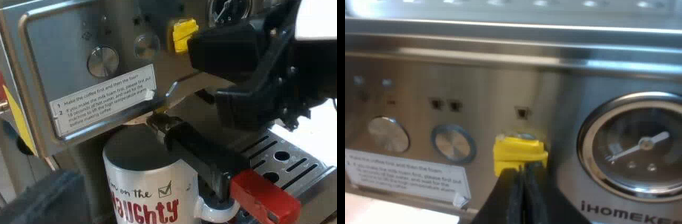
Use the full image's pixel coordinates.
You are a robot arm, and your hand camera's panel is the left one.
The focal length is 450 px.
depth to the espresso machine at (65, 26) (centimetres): 25
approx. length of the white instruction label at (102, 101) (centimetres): 7
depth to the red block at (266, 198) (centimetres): 28
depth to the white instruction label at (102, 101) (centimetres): 28
